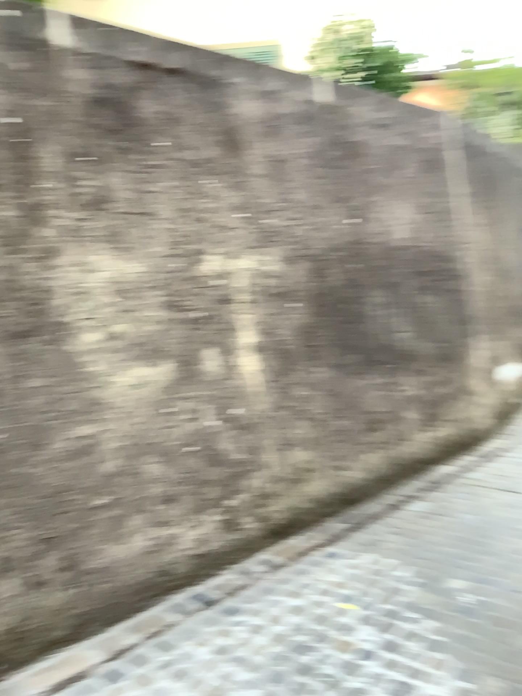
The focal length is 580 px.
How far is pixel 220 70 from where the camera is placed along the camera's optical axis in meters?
3.05

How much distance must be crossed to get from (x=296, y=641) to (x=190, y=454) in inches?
37.4

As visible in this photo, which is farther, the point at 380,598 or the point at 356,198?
the point at 356,198

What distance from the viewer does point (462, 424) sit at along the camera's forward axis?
4898mm

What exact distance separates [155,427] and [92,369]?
41cm

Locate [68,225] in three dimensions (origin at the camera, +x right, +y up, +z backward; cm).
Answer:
(-80, 50, -241)

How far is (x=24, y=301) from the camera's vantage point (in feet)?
7.42

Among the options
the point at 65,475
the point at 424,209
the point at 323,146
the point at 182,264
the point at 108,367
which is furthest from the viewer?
the point at 424,209

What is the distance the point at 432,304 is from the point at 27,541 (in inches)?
138

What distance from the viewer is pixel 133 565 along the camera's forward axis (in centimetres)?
254

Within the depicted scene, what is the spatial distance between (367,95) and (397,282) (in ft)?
4.38

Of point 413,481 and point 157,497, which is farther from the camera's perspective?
point 413,481

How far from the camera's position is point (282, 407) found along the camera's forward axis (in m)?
3.30

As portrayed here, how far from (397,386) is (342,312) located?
0.80m

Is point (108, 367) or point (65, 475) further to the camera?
point (108, 367)

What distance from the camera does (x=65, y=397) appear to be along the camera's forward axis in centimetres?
236

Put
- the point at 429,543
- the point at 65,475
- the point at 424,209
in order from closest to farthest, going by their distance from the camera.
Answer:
1. the point at 65,475
2. the point at 429,543
3. the point at 424,209

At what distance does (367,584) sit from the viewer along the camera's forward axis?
9.00 ft

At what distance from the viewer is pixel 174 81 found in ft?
9.33

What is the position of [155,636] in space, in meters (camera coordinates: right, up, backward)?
(-0.44, -1.19, -2.38)

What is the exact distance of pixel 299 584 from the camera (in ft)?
9.07

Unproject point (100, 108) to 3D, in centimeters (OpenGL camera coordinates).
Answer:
(-70, 103, -254)

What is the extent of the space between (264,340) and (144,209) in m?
0.97
